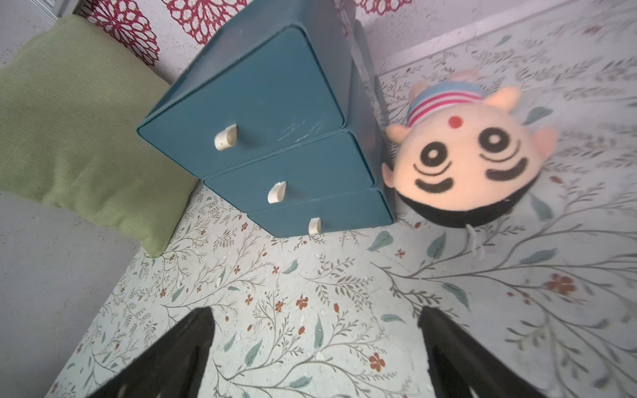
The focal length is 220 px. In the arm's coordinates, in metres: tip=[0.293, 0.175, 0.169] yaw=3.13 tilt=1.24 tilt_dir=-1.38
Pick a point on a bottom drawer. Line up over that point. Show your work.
Bottom drawer: at (355, 210)
Spot straight below the gripper: (407, 366)
Error right in the picture ≈ -0.013 m
Error up in the picture ≈ 0.134 m
Picture right, in the arm's axes = (cos(yaw), sin(yaw)) = (cos(3.13), sin(3.13)) = (-1.000, 0.012)
Picture up, in the arm's axes = (-sin(yaw), cos(yaw)) = (-0.012, -1.000)
Move = error right × picture right + error up × picture up = -0.013 × (-1.000, 0.012) + 0.134 × (-0.012, -1.000) = (0.011, -0.134) m
Goal = tip + move = (0.293, 0.175) + (0.011, -0.134) = (0.304, 0.041) m
Length of the move = √(0.011² + (-0.134)²) = 0.134 m
Already lined up (within 0.02 m)? 0.134 ≥ 0.02, so no
